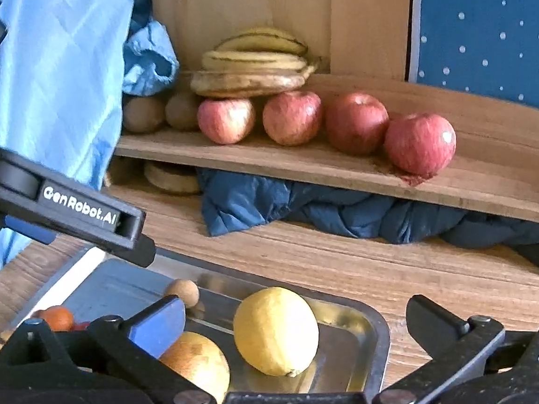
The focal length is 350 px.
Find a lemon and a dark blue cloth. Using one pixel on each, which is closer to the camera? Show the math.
Lemon: at (276, 334), depth ≈ 20.8 cm
Dark blue cloth: at (238, 202), depth ≈ 36.0 cm
Compare the depths: 20.8 < 36.0
Answer: lemon
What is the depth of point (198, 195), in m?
0.419
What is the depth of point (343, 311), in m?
0.260
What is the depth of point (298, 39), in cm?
37.7
